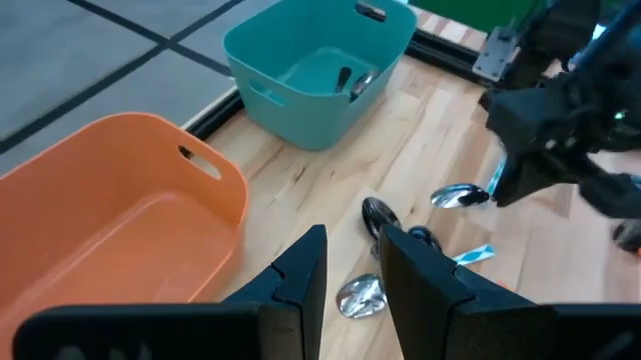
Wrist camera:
TCP to the orange bin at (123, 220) along tool axis ... 24.0 cm
gripper lateral delta to the orange bin ... left: 24.4 cm
